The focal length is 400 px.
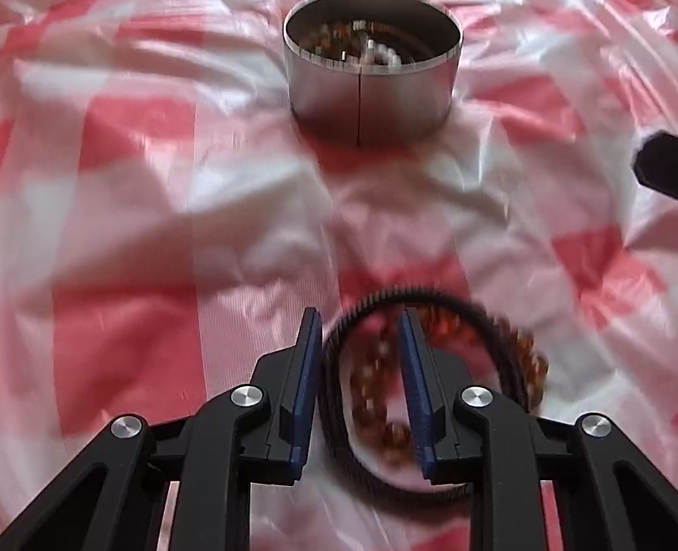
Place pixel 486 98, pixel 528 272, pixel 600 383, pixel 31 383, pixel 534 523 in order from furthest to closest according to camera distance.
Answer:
pixel 486 98, pixel 528 272, pixel 600 383, pixel 31 383, pixel 534 523

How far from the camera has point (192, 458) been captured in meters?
0.06

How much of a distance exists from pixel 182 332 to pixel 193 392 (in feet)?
0.07

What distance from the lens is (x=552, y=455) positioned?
67 millimetres

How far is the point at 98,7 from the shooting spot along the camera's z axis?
241mm

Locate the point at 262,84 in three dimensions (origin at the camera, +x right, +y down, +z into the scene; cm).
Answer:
(-4.5, -10.8, 20.7)

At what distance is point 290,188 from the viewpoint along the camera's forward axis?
16.0 centimetres

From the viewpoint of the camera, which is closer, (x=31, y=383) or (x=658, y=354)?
(x=31, y=383)

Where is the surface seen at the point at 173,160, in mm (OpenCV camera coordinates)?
(-70, -46, 153)

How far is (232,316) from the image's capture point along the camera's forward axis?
0.455ft

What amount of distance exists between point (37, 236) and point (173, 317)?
6.9 cm

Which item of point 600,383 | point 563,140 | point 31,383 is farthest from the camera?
point 563,140

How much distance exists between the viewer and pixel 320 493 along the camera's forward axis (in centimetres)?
11.6

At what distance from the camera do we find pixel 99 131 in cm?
15.0

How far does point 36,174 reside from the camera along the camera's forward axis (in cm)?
14.1

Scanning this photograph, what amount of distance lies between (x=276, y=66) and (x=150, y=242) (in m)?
0.14

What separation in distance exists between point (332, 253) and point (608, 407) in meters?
0.13

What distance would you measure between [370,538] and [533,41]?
12.20 inches

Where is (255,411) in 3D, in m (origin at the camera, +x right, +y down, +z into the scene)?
(-0.017, 0.029, 0.079)

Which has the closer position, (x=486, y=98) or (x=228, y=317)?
(x=228, y=317)

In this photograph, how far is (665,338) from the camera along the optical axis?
0.15 meters

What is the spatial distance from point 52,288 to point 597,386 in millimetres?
216

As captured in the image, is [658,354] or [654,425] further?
[658,354]
